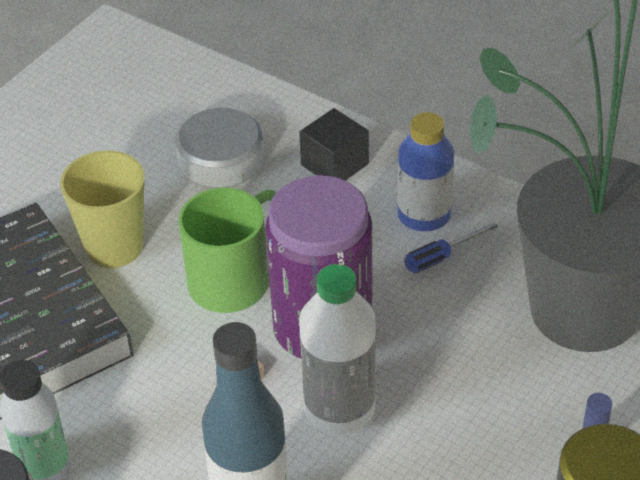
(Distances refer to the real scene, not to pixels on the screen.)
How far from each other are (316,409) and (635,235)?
0.298m

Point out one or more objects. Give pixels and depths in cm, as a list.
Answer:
- screwdriver (438, 250): 137.3 cm
- bottle (242, 413): 106.2 cm

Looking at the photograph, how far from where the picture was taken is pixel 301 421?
1267 millimetres

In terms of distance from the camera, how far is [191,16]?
2706 mm

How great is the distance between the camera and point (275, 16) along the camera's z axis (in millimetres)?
2700

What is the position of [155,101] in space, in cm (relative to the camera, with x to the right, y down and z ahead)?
(-16.9, -14.2, 155.1)

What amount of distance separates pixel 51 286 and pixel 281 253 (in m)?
0.239

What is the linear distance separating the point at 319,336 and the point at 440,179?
0.257 meters

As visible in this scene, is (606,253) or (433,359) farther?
(433,359)

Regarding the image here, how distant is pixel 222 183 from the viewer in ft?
4.765

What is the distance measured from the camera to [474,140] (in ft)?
3.912

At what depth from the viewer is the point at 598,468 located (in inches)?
43.13

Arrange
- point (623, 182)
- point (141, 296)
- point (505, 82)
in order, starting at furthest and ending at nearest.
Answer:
point (141, 296) > point (623, 182) > point (505, 82)

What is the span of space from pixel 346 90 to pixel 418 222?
1176 mm

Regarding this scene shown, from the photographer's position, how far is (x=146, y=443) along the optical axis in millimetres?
1256

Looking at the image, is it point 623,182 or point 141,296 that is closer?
point 623,182

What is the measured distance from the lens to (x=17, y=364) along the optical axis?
3.804 ft

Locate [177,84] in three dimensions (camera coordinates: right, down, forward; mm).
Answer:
(-148, -162, 1569)
